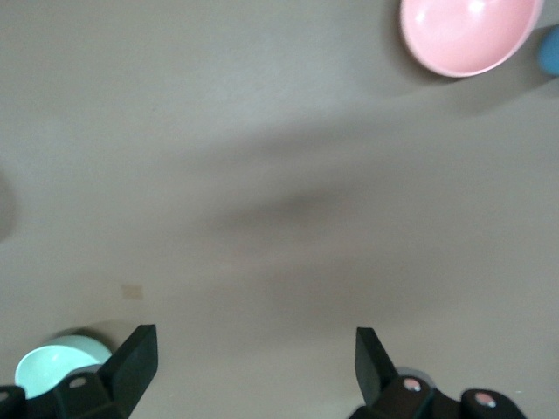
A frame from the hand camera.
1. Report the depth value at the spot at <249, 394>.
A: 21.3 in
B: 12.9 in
A
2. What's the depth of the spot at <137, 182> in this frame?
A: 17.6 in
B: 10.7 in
A
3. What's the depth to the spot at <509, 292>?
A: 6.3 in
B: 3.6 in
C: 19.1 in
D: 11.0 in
C
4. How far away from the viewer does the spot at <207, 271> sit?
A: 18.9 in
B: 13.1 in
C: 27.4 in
A
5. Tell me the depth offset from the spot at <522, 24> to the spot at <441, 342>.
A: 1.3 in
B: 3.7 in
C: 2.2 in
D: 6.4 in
D
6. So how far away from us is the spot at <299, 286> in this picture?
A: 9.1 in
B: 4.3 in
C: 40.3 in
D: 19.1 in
D
